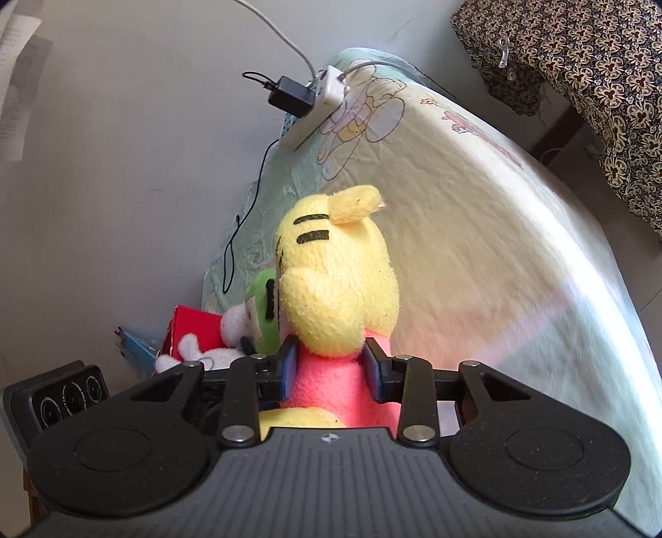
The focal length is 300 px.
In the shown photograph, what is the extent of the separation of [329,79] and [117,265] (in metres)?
0.843

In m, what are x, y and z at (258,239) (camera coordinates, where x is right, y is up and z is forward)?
(-0.138, 0.054, 0.576)

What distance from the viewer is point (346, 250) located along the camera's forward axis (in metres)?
0.138

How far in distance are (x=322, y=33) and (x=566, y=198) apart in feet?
1.805

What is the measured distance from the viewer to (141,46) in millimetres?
426

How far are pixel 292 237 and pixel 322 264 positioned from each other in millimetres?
22

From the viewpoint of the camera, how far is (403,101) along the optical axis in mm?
305

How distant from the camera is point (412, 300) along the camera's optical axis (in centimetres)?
22.5

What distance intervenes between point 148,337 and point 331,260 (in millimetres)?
1267

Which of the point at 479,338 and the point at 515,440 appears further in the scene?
the point at 479,338

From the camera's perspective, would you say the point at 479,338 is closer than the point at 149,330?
Yes

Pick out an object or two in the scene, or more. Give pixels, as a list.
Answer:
- white plush (208,355)
- red box (190,327)

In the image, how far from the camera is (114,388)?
1.409 m

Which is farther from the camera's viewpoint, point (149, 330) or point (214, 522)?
point (149, 330)

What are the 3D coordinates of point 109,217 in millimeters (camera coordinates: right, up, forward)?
(-627, 144, 700)

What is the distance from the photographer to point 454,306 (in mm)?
192

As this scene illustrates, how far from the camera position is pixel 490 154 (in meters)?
0.208

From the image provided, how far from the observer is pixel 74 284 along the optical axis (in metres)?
0.830
